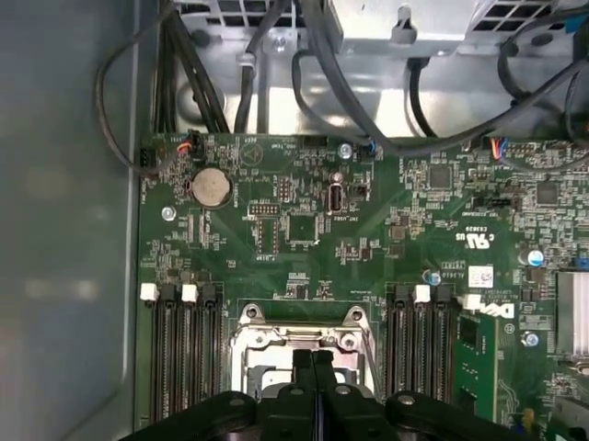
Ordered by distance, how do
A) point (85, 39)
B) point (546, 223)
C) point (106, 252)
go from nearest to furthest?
point (85, 39) → point (106, 252) → point (546, 223)

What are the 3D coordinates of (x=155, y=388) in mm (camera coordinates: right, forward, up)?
(-73, 193, -87)

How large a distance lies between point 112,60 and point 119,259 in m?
0.094

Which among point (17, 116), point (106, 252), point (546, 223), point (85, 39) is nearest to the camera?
point (17, 116)

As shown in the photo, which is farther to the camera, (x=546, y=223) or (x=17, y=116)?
(x=546, y=223)

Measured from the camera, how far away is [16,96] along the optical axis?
11.2cm

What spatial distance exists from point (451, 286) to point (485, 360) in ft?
0.133

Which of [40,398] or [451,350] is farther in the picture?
[451,350]

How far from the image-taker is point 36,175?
0.122 metres

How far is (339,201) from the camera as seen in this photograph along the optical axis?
184 mm

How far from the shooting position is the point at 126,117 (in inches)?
7.32

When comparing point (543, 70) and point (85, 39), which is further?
point (543, 70)

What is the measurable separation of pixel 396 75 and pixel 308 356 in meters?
0.163

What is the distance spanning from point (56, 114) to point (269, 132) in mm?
108

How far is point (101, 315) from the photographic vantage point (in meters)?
0.167

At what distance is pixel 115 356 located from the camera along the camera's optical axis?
18.0 cm

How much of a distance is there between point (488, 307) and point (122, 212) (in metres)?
0.198

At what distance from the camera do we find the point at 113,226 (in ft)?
0.580

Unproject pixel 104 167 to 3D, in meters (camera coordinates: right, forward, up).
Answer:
(-0.086, 0.167, 0.026)

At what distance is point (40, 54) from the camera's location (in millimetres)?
123

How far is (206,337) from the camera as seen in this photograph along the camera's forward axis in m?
0.194

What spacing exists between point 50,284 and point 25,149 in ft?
0.158

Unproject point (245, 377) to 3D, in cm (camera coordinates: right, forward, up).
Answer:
(-2.5, 19.0, -8.0)
